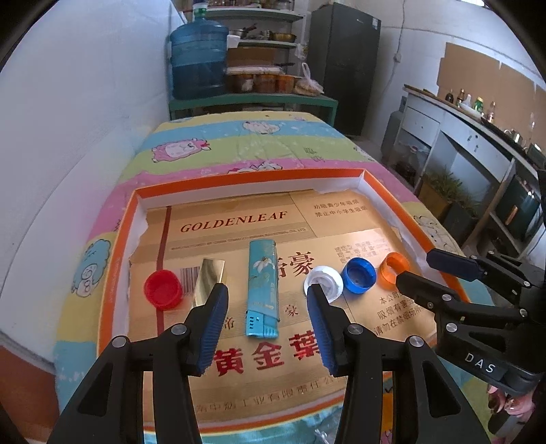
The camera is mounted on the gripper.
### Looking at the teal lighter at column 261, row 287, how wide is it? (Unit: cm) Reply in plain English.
Width-wise, the teal lighter at column 261, row 287 comes in at 2.3cm.

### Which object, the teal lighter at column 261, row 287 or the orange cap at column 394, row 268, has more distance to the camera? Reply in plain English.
Checking the teal lighter at column 261, row 287 against the orange cap at column 394, row 268, the farther from the camera turns out to be the orange cap.

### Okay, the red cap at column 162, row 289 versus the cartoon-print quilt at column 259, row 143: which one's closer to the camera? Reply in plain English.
Comparing the red cap at column 162, row 289 and the cartoon-print quilt at column 259, row 143, the smaller distance from the camera belongs to the red cap.

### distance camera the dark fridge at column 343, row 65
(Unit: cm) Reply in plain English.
The dark fridge at column 343, row 65 lies at roughly 139.8cm from the camera.

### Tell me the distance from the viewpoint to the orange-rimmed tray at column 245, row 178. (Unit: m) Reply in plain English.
Looking through the camera, the orange-rimmed tray at column 245, row 178 is about 0.235m away.

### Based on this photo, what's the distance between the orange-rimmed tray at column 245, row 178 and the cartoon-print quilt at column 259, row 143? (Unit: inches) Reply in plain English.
The actual distance between the orange-rimmed tray at column 245, row 178 and the cartoon-print quilt at column 259, row 143 is close to 7.1in.

